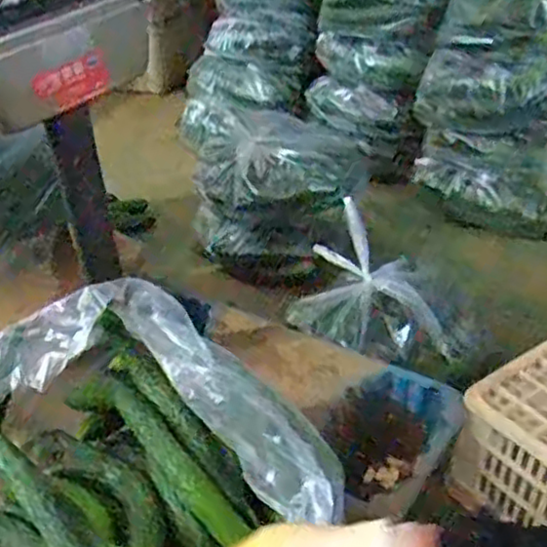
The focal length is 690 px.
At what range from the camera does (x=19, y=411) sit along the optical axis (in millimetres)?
801

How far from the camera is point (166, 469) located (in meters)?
0.694

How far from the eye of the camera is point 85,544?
1.949 ft

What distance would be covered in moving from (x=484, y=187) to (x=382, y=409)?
843 millimetres

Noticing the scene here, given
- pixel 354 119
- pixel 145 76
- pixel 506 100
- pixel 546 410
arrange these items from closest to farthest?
pixel 546 410 → pixel 506 100 → pixel 354 119 → pixel 145 76

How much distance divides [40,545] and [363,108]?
4.931 ft

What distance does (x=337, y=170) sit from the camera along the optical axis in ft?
4.840

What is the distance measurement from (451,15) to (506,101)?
0.865ft

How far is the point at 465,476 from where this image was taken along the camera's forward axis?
1.001 m

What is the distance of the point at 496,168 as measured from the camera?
161.9 centimetres

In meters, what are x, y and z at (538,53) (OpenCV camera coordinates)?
(0.554, -0.462, 1.528)

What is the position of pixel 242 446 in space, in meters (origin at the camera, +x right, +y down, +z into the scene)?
(-0.031, 0.168, 0.662)

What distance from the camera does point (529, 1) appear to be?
5.010 ft

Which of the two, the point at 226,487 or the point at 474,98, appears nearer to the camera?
the point at 226,487

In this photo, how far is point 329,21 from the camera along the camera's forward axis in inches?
70.13

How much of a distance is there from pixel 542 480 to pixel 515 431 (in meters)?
0.067

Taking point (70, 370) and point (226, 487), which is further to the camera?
point (70, 370)

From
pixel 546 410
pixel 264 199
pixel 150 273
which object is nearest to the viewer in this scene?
pixel 546 410

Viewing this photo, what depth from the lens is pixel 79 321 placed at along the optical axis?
0.761 meters

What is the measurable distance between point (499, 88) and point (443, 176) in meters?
0.238

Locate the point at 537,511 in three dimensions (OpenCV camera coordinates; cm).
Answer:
(34.7, 31.5, 92.9)

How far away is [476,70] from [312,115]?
20.09 inches
